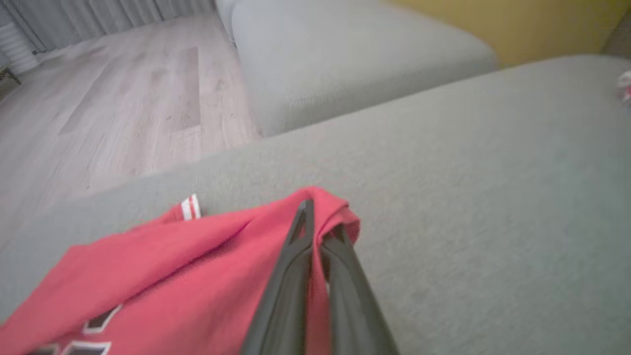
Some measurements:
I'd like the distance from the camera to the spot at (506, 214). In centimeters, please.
Around 19.8 centimeters.
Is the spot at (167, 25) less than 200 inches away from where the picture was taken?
Yes.
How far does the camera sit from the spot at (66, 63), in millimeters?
Around 1924 millimeters.
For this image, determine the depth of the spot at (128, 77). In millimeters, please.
Around 1530 millimeters.
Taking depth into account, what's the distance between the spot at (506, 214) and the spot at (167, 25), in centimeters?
Around 321.3 centimeters.
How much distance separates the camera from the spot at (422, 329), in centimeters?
Around 15.2 centimeters.
